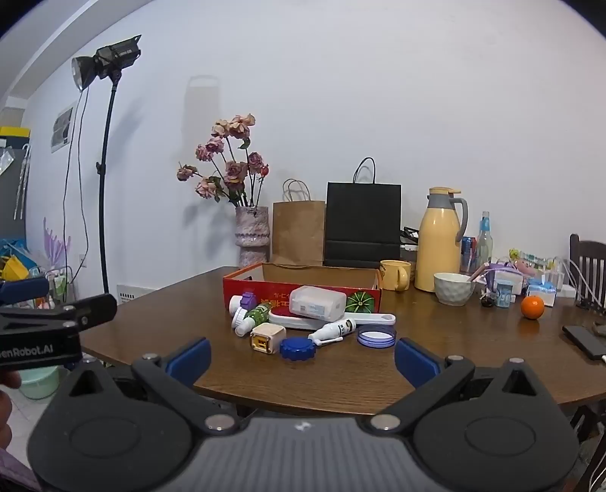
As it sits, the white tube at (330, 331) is 2.8 centimetres tall.
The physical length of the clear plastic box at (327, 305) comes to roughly 9.6 centimetres.
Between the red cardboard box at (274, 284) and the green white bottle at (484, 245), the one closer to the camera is the red cardboard box.
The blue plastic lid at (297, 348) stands 1.8 centimetres high.
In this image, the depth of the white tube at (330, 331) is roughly 45.0 centimetres.
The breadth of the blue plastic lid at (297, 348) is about 5.2 centimetres.
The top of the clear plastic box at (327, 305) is 7.3 centimetres above the table.
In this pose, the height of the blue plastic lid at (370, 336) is 1.8 centimetres.
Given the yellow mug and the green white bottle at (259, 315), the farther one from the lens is the yellow mug.
